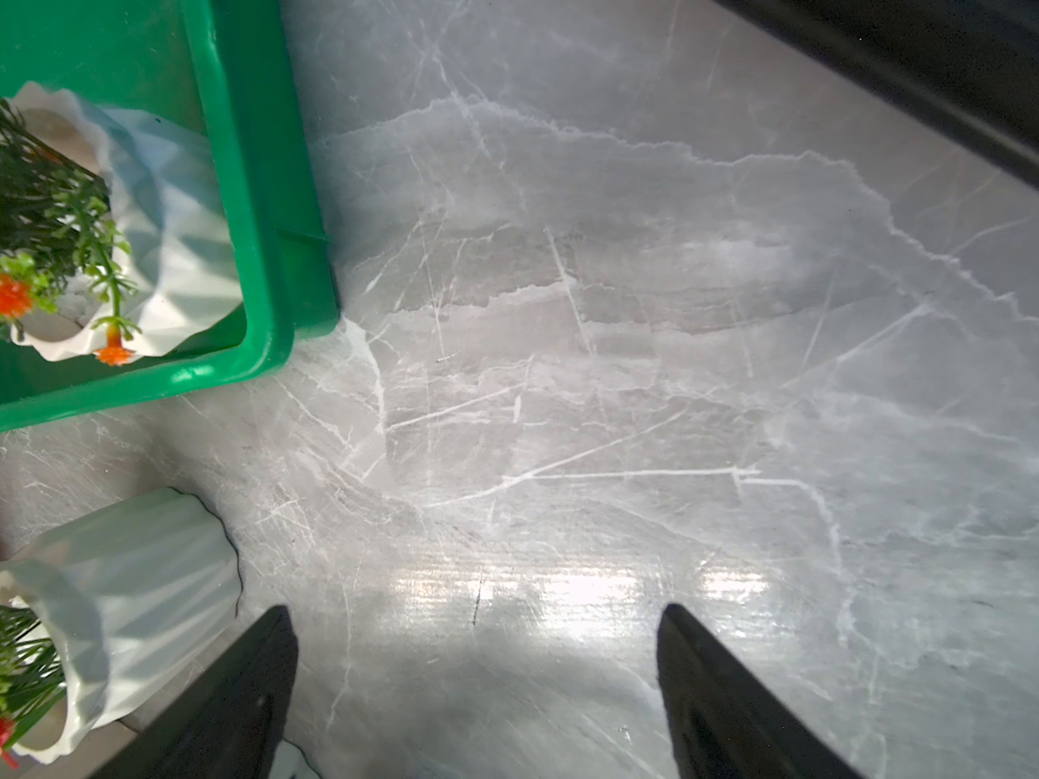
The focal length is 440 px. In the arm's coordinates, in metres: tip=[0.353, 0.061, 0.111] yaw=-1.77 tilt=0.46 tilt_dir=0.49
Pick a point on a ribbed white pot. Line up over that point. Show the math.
Ribbed white pot: at (126, 580)
Going straight down, the gripper lands at: (547, 479)
Gap right in the image ~ -0.182 m
Gap up in the image ~ -0.048 m
Image right, in the arm's axes = (cos(yaw), sin(yaw)) = (cos(-1.77), sin(-1.77)) = (-0.198, -0.980)
Image up, in the arm's axes = (-sin(yaw), cos(yaw)) = (0.980, -0.198)
Move = gap right * image right + gap up * image up = -0.182 * (-0.198, -0.980) + (-0.048) * (0.980, -0.198) = (-0.011, 0.188) m
New position = tip + move = (0.353, 0.061) + (-0.011, 0.188) = (0.342, 0.249) m
Length of the move = sqrt((-0.011)**2 + 0.188**2) = 0.188 m
Lined up before moving (within 0.02 m)? 0.188 >= 0.02, so no
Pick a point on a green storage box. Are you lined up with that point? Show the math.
Green storage box: at (96, 58)
Going straight down, the gripper lands at: (547, 479)
Gap right in the image ~ -0.245 m
Gap up in the image ~ 0.192 m
Image right, in the arm's axes = (cos(yaw), sin(yaw)) = (cos(-1.77), sin(-1.77)) = (-0.198, -0.980)
Image up, in the arm's axes = (-sin(yaw), cos(yaw)) = (0.980, -0.198)
Move = gap right * image right + gap up * image up = -0.245 * (-0.198, -0.980) + 0.192 * (0.980, -0.198) = (0.237, 0.202) m
New position = tip + move = (0.353, 0.061) + (0.237, 0.202) = (0.590, 0.263) m
Length of the move = sqrt(0.237**2 + 0.202**2) = 0.311 m
Lined up (within 0.02 m)? 0.311 >= 0.02, so no
